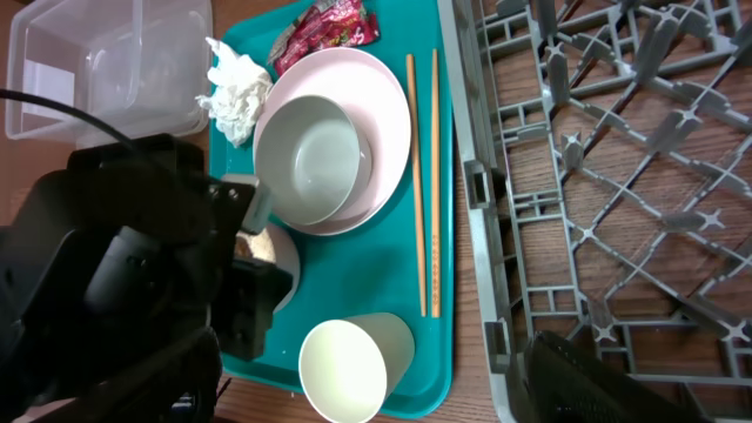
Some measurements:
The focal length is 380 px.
Along the tool's pointing axis, how far past the tip is the red wrapper? Answer in cm. Number only. 34
Find the gripper-frame vertical offset from the pointing axis to the pale plate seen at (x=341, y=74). Answer in cm. Number only. Count up as positive. 4
Moving forward 7.8 cm along where it's aimed, does the hand stay short of the cup seen at (x=358, y=348)? Answer yes or no. Yes
State whether the teal tray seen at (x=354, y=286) appears left or right of the gripper. left
